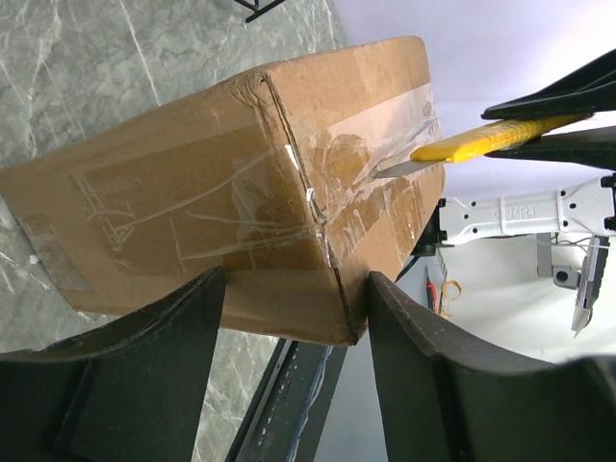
Pushing it away from the image centre, which direction does the yellow utility knife @ 499,135 go: left or right?
Answer: right
Which direction, left or right, would a camera pan that heads toward the yellow utility knife @ 499,135?
Answer: right
